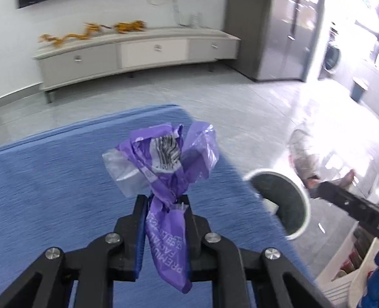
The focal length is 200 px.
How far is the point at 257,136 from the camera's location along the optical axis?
1191 mm

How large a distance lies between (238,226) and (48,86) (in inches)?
59.83

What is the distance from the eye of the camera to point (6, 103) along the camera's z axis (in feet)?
3.832

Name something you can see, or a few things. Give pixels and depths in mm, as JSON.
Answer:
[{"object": "crumpled purple plastic wrapper", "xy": [168, 153], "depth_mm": 97}, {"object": "long white TV cabinet", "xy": [133, 56], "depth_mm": 1361}]

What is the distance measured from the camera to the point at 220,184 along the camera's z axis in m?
0.289

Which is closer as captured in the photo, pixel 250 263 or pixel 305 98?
pixel 250 263

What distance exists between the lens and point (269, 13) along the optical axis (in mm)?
1300

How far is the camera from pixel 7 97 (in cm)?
114.2

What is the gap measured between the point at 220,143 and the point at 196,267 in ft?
3.451

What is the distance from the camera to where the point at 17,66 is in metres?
1.046

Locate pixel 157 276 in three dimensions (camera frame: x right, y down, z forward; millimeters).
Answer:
(-31, 135, 186)

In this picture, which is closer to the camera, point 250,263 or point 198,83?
point 250,263

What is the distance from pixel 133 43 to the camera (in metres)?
1.288

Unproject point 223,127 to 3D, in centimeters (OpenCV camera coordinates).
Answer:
(20.9, -16.3, 121.1)

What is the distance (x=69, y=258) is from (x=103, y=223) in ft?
0.580

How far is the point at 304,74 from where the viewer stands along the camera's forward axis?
2119 millimetres

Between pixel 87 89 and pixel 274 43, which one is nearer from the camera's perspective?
pixel 87 89

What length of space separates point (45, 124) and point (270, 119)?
1589 millimetres
